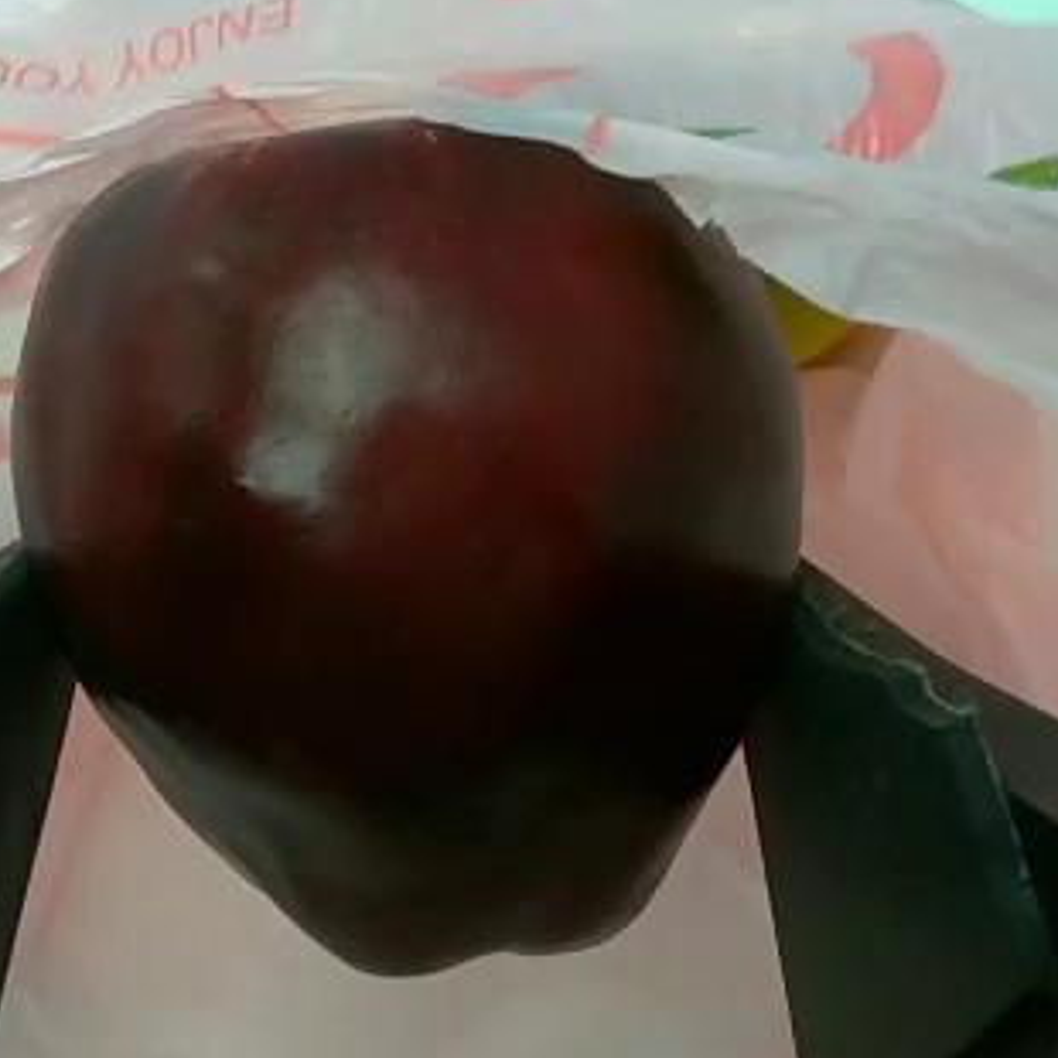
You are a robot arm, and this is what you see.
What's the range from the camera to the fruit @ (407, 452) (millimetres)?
106 mm
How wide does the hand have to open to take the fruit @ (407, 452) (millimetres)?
72 mm
